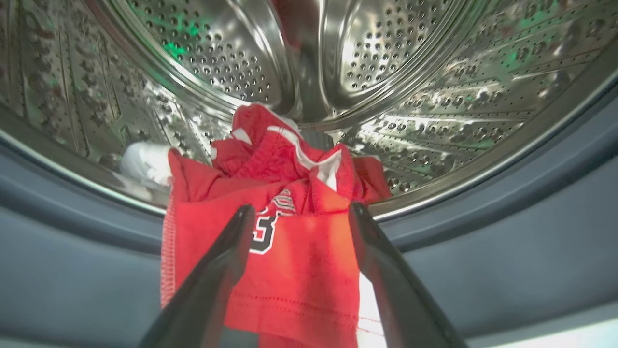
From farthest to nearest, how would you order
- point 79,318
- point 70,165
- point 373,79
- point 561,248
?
1. point 373,79
2. point 70,165
3. point 79,318
4. point 561,248

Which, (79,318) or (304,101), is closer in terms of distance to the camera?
(79,318)

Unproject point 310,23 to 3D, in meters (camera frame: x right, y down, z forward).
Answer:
(0.001, -0.223, 0.315)

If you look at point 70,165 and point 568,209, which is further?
point 70,165

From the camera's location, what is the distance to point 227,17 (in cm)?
31.9

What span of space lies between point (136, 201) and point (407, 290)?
0.174m

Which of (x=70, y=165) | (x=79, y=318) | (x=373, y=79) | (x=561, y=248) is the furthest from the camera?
(x=373, y=79)

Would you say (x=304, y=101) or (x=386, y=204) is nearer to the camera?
(x=386, y=204)

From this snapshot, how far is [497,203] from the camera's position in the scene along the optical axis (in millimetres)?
114

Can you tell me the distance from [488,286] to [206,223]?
154 millimetres

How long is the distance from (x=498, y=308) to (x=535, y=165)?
0.067 m

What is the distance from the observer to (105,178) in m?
0.159

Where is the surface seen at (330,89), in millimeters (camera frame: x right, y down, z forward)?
(35, -158, 381)

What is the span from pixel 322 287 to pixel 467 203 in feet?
0.300

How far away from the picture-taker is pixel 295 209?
0.157 m

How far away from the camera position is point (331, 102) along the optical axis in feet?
1.297

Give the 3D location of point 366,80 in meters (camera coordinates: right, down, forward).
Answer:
(0.091, -0.170, 0.374)

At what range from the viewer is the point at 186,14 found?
0.315 metres

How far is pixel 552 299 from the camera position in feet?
0.275

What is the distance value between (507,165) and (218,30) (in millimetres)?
380

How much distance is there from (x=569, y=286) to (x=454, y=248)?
0.046 metres

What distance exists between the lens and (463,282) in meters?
0.112

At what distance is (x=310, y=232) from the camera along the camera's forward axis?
14.0 cm
